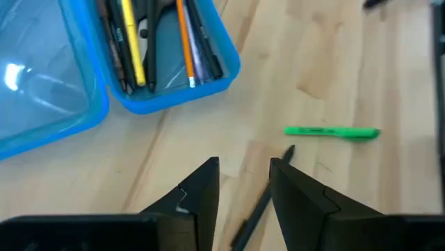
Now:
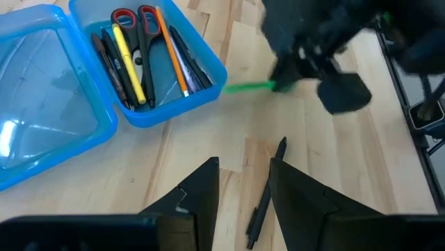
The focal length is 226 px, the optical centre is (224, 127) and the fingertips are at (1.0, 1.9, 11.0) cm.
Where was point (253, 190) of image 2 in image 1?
[247, 199]
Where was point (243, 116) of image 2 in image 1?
[252, 113]
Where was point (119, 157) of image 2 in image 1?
[109, 144]
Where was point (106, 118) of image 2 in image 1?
[98, 98]
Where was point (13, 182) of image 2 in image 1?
out of view
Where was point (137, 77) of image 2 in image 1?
[139, 54]
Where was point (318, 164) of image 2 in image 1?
[324, 178]
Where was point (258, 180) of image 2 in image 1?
[254, 189]
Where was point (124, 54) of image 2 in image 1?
[129, 24]
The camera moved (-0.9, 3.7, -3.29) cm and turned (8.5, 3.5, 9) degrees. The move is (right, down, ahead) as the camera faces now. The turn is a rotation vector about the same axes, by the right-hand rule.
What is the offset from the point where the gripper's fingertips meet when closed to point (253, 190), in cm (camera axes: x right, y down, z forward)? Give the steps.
Same point in image 1: (247, 199)
Lens distortion: small
Corrected for the turn = (247, 199) rotated by (-8.5, -3.5, -9) degrees = (248, 234)
Shift in y = 234 − 190 = 44 px
Pixels from centre = 234 − 127 = 107 px
Depth = (focal length × move down − pixels from centre × move ahead) / shift = (226 × 3.7 − 107 × (-3.29)) / 44 = (836.2 − (-352.03)) / 44 = 1188.23 / 44 = 27.0 cm
Right of the camera = (x − centre x) × depth / focal length = (253 − 224) × 27.0 / 226 = 3.5 cm
Down from the camera = (y − centre y) × depth / focal length = (190 − 127) × 27.0 / 226 = 7.5 cm
From the fingertips = (right, down, depth) − fingertips = (3.5, 7.5, 27.0) − (1.0, 1.9, 11.0) = (2.5, 5.6, 16.0) cm
If I closed now, would that point be between the fingertips? no
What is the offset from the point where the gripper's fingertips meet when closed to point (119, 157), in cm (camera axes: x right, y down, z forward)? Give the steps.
Same point in image 1: (109, 144)
Lens distortion: small
Corrected for the turn = (109, 144) rotated by (-8.5, -3.5, -9) degrees = (94, 200)
Shift in y = 200 − 157 = 43 px
Pixels from centre = 200 − 127 = 73 px
Depth = (focal length × move down − pixels from centre × move ahead) / shift = (226 × 3.7 − 73 × (-3.29)) / 43 = (836.2 − (-240.17)) / 43 = 1076.37 / 43 = 25.0 cm
Right of the camera = (x − centre x) × depth / focal length = (119 − 224) × 25.0 / 226 = -11.6 cm
Down from the camera = (y − centre y) × depth / focal length = (157 − 127) × 25.0 / 226 = 3.3 cm
From the fingertips = (right, down, depth) − fingertips = (-11.6, 3.3, 25.0) − (1.0, 1.9, 11.0) = (-12.6, 1.4, 14.0) cm
If I closed now, would that point be between the fingertips? no
